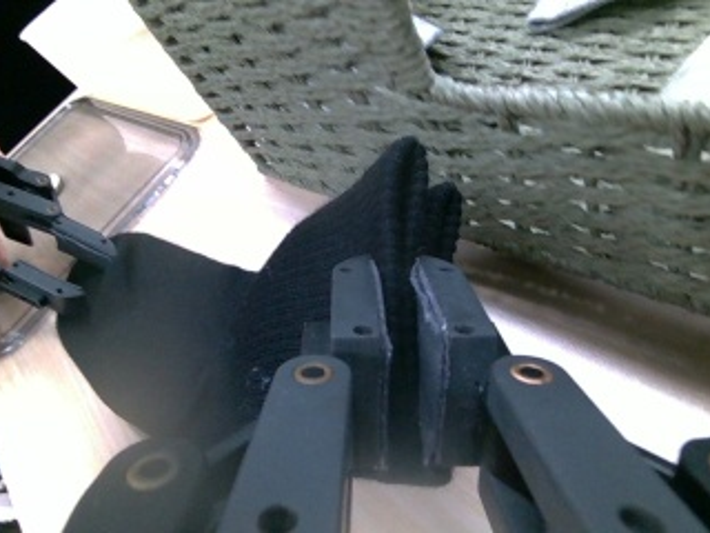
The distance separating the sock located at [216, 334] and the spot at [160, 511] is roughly 0.17 meters.
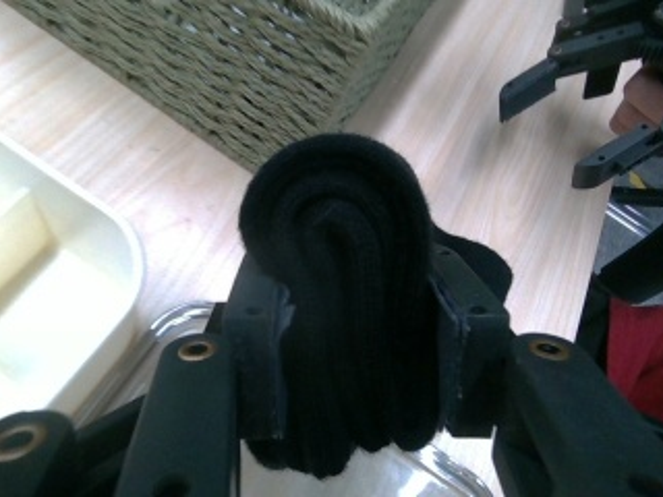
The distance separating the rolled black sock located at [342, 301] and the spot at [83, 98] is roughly 0.23 meters.
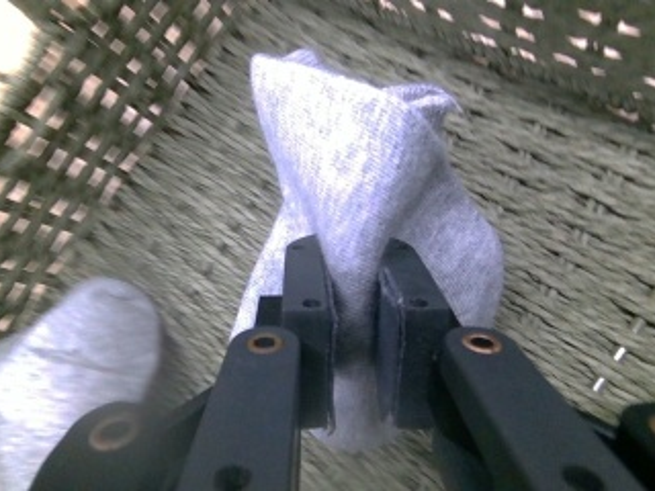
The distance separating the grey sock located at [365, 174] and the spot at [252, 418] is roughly 0.05 meters.
